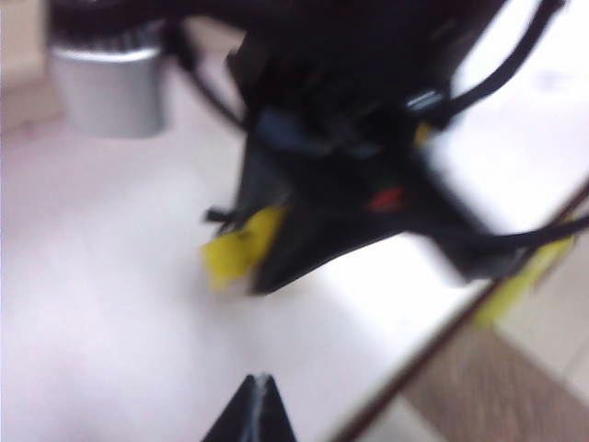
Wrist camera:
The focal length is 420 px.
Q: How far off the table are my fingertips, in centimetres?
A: 8.2 cm
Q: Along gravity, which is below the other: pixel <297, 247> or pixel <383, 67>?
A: pixel <297, 247>
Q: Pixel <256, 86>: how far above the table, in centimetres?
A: 9.3 cm
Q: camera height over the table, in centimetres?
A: 17.9 cm
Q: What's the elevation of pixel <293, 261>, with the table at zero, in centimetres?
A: 3.9 cm
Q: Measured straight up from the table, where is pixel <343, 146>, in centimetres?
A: 9.7 cm
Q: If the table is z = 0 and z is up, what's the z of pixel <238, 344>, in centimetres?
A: 0.0 cm
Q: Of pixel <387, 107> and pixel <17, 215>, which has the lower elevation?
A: pixel <17, 215>
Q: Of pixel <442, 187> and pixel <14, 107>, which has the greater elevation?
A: pixel <442, 187>
